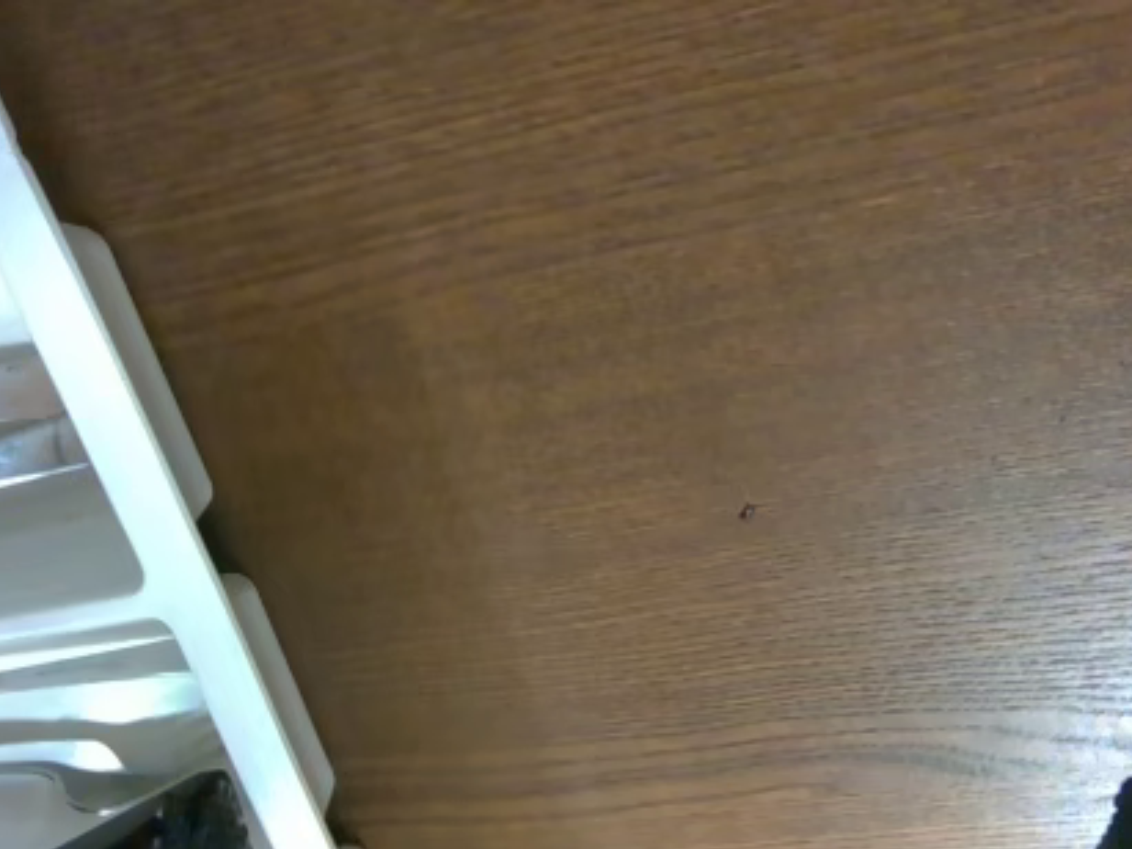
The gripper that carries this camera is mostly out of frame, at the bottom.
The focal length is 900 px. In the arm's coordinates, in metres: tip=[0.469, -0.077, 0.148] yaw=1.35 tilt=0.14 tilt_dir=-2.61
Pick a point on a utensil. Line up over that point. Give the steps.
Utensil: at (1, 395)
Where the gripper would land: (735, 436)
Offset right in the picture ~ -0.212 m
Offset up in the picture ~ 0.008 m
Picture right, in the arm's axes = (cos(yaw), sin(yaw)) = (cos(1.35), sin(1.35)) = (0.219, 0.976)
Picture up, in the arm's axes = (-sin(yaw), cos(yaw)) = (-0.976, 0.219)
Move = offset right * picture right + offset up * picture up = -0.212 * (0.219, 0.976) + 0.008 * (-0.976, 0.219) = (-0.054, -0.205) m
Target = tip + move = (0.469, -0.077) + (-0.054, -0.205) = (0.415, -0.282) m
Length of the move = sqrt((-0.054)**2 + (-0.205)**2) = 0.212 m
Lined up to begin with (within 0.02 m)? 0.212 >= 0.02, so no
